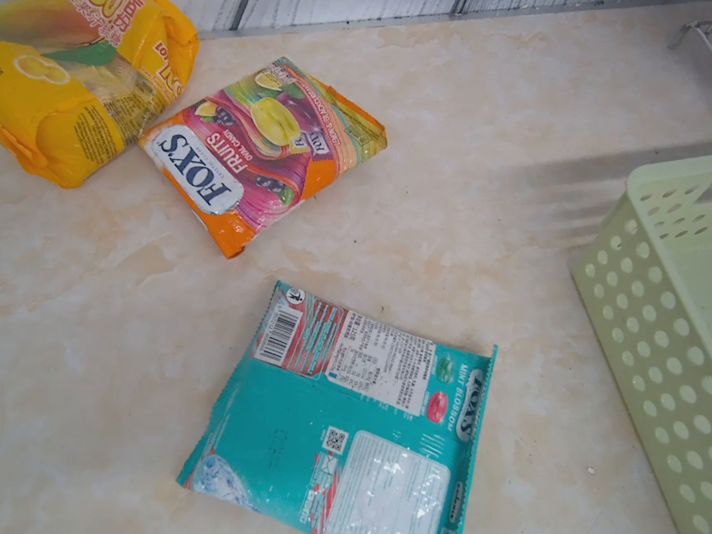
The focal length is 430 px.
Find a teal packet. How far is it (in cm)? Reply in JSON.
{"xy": [337, 445], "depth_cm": 25.1}
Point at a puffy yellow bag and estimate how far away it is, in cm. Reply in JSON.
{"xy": [66, 65], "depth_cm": 31.8}
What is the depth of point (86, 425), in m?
0.270
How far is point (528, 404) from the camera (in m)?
0.280
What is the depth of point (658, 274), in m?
0.228
